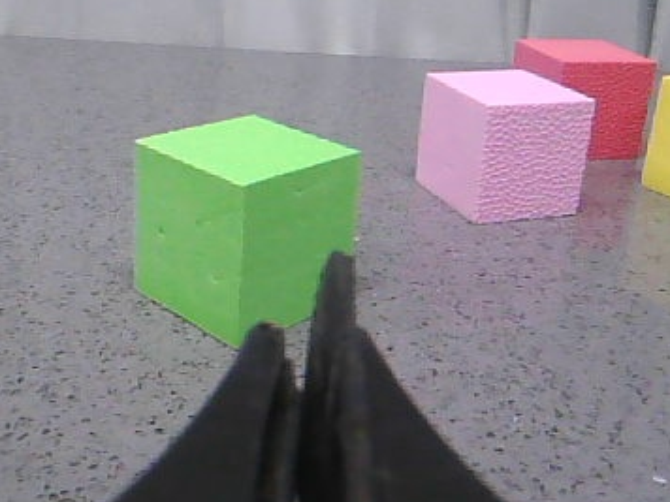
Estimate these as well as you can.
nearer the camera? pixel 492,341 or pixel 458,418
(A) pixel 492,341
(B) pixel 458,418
(B)
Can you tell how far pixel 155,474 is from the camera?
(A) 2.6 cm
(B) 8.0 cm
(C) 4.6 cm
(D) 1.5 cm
(B)
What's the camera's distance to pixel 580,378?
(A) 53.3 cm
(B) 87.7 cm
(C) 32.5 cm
(C)
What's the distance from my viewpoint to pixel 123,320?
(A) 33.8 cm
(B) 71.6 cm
(A)
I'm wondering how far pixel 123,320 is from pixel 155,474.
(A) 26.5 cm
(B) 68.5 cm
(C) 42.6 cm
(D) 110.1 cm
(A)
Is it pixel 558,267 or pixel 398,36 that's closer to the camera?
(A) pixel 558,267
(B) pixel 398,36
(A)
